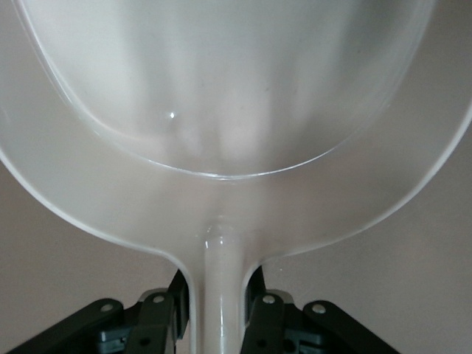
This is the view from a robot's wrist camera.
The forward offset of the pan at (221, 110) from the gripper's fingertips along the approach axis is 1.2 centimetres.
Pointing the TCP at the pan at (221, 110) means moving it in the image up.
